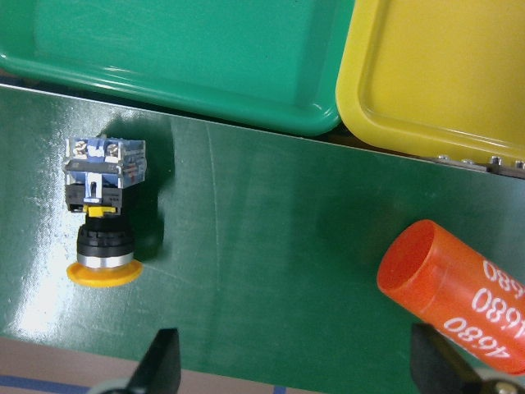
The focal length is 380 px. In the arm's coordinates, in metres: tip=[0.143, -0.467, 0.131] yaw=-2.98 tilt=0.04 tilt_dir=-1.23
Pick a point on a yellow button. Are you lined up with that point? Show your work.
Yellow button: at (99, 213)
Going straight down, the gripper lands at: (285, 288)
Error right in the image ≈ -0.093 m
Error up in the image ≈ 0.049 m
Image right, in the arm's axes = (cos(yaw), sin(yaw)) = (cos(-2.98), sin(-2.98)) = (-0.987, -0.161)
Image up, in the arm's axes = (-sin(yaw), cos(yaw)) = (0.161, -0.987)
Move = error right × image right + error up × image up = -0.093 × (-0.987, -0.161) + 0.049 × (0.161, -0.987) = (0.100, -0.033) m
New position = tip + move = (0.143, -0.467) + (0.100, -0.033) = (0.243, -0.500) m
Length of the move = √(0.100² + (-0.033)²) = 0.105 m
Lined up (within 0.02 m)? 0.105 ≥ 0.02, so no
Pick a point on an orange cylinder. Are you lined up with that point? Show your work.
Orange cylinder: at (459, 299)
Going straight down, the gripper lands at: (285, 288)
Error right in the image ≈ 0.082 m
Error up in the image ≈ 0.005 m, after correcting for the viewing angle (in raw pixels, the point is below the landing spot)
Image right, in the arm's axes = (cos(yaw), sin(yaw)) = (cos(-2.98), sin(-2.98)) = (-0.987, -0.161)
Image up, in the arm's axes = (-sin(yaw), cos(yaw)) = (0.161, -0.987)
Move = error right × image right + error up × image up = 0.082 × (-0.987, -0.161) + 0.005 × (0.161, -0.987) = (-0.080, -0.018) m
New position = tip + move = (0.143, -0.467) + (-0.080, -0.018) = (0.063, -0.485) m
Length of the move = √((-0.080)² + (-0.018)²) = 0.082 m
Lined up (within 0.02 m)? 0.082 ≥ 0.02, so no
